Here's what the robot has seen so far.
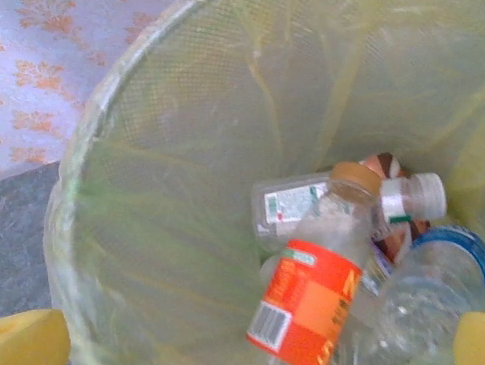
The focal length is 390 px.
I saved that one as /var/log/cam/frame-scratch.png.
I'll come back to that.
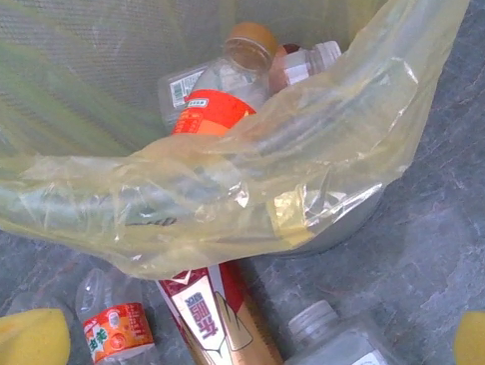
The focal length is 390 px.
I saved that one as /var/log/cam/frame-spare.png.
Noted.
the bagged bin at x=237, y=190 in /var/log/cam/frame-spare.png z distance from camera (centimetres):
10.7
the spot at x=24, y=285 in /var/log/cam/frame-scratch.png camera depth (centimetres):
55.7
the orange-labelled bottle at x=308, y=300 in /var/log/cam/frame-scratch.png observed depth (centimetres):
25.2
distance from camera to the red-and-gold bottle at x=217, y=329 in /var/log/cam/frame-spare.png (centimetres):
31.9
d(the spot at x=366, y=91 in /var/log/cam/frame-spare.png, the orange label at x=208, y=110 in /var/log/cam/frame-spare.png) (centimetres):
17.0
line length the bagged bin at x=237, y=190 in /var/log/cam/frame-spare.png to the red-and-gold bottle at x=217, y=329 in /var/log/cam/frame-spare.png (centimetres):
24.3
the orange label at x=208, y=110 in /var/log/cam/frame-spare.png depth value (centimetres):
26.1
